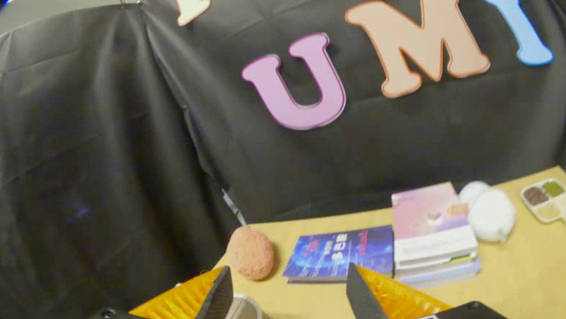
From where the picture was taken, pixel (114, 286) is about 50.9 cm away.
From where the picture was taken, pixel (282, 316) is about 41.5 cm away.
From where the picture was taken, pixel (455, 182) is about 60.1 cm away.
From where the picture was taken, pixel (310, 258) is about 53.7 cm away.
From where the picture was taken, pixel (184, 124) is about 93.2 cm away.
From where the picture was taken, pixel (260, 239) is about 63.0 cm away.
